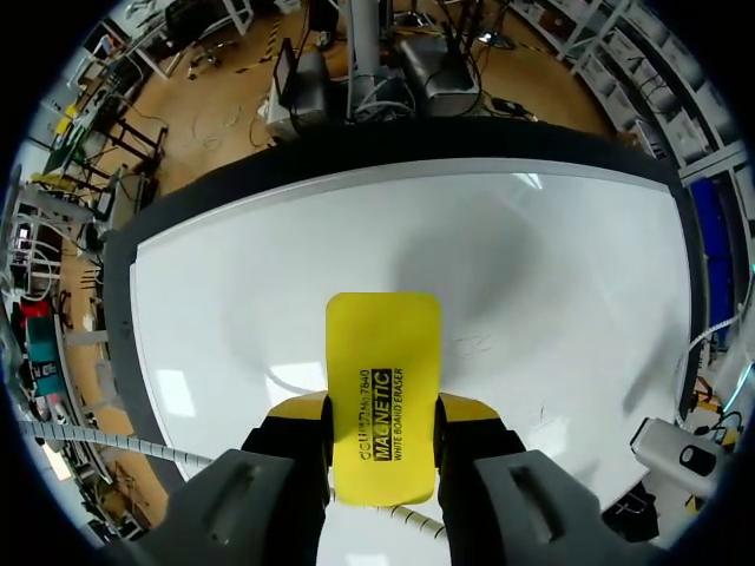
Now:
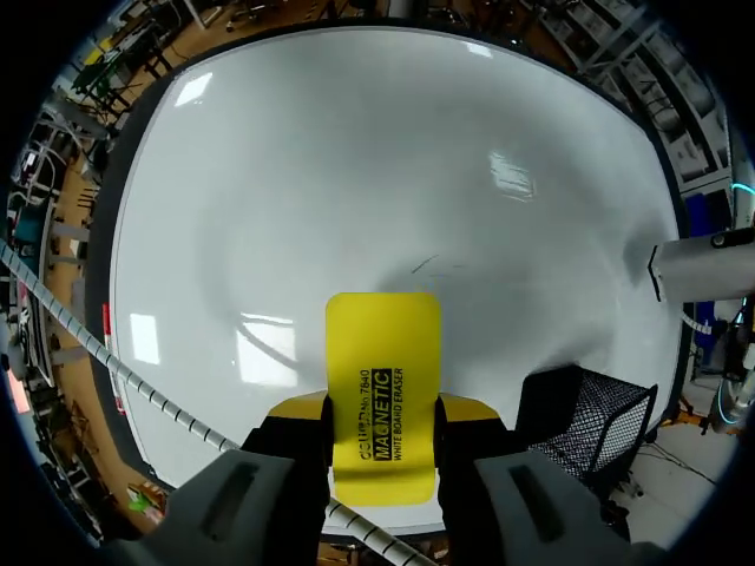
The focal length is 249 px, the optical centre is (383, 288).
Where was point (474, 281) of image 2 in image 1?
hidden
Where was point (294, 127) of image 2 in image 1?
hidden
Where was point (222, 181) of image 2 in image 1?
hidden
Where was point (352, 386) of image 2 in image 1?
moved
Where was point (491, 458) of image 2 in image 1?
on the gripper
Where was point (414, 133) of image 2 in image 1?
hidden
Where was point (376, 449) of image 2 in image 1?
moved
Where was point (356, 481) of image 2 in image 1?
moved
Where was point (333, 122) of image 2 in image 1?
hidden
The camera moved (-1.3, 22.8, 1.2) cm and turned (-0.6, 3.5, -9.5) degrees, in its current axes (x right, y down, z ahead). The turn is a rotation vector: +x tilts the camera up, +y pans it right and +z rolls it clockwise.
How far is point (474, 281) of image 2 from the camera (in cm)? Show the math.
Match in image 1: hidden, so can't triangulate
Depth by eye ≈ 17.3 cm
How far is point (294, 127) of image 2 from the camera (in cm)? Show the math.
Match in image 1: hidden, so can't triangulate
Depth by eye ≈ 17.1 cm
